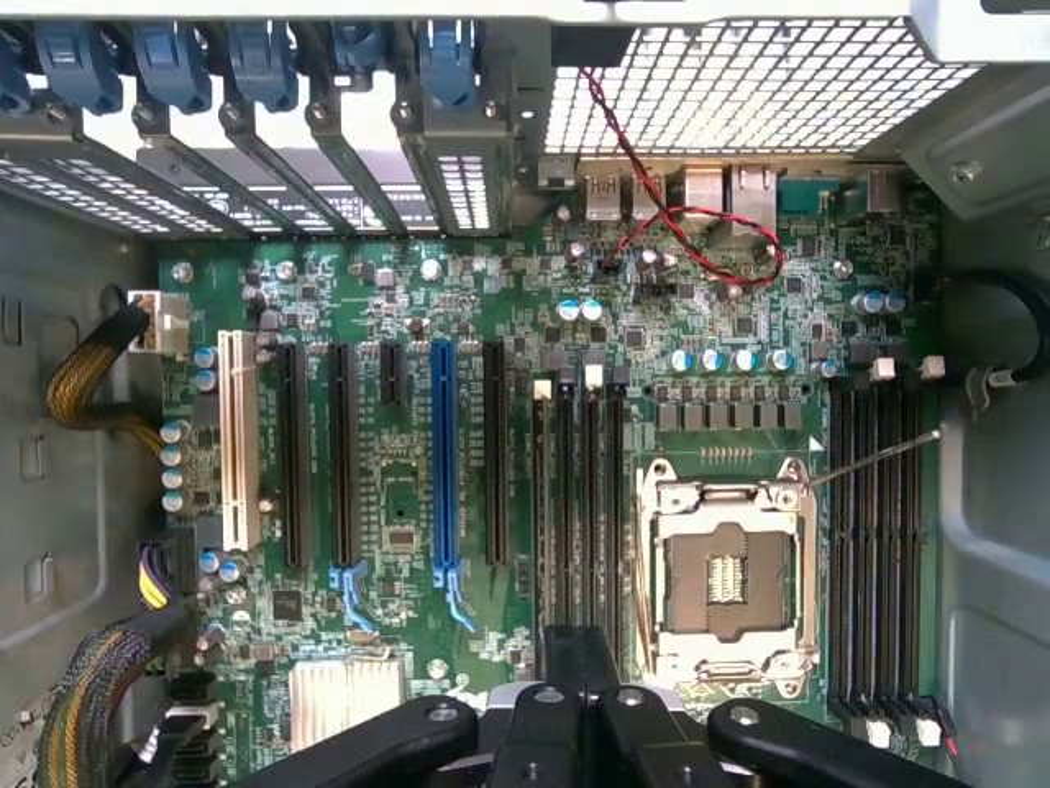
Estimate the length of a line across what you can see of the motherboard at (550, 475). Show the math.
True span ≈ 31.8 cm
Opposite edges: (166, 490), (933, 462)
Span in pixels = √((933 - 166)² + (490 - 462)²) = 768 px
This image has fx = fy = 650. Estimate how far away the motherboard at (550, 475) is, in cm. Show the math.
Distance = focal length · true span / span in pixels = 650 · 31.8 / 768 = 26.9 cm
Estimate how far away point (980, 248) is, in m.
0.24
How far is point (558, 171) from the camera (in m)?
0.23
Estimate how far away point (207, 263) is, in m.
0.26
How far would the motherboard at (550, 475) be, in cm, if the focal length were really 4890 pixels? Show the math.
Distance = focal length · true span / span in pixels = 4890 · 31.8 / 768 = 202.5 cm
